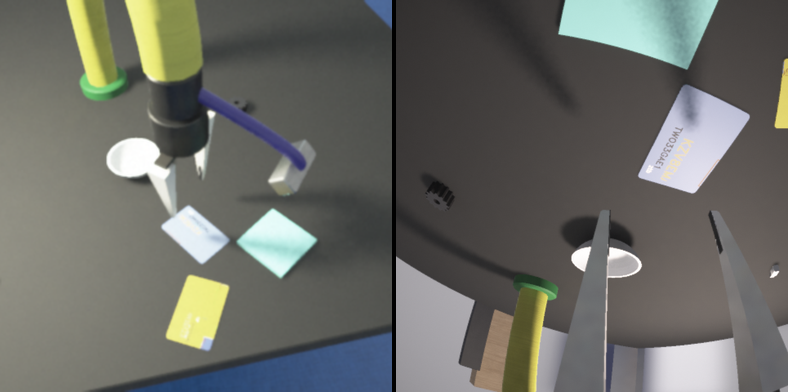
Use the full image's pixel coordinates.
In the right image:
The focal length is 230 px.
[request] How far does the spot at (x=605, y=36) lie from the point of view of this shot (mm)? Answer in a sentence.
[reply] The distance between the lens and the spot at (x=605, y=36) is 107 mm.
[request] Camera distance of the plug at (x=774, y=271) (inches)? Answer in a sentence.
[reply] From the viewpoint of this photo, the plug at (x=774, y=271) is 10.5 in away.
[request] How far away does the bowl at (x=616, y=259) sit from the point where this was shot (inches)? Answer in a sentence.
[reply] The bowl at (x=616, y=259) appears at a camera distance of 11.5 in.
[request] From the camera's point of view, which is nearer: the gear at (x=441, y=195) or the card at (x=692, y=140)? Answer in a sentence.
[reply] In the comparison between the gear at (x=441, y=195) and the card at (x=692, y=140), the closer to the camera is the card.
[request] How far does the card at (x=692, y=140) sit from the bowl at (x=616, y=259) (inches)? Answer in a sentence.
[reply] A straight line from the bowl at (x=616, y=259) to the card at (x=692, y=140) would be 7.4 in long.
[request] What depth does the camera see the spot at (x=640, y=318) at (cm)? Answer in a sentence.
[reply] The spot at (x=640, y=318) lies at roughly 56.1 cm from the camera.
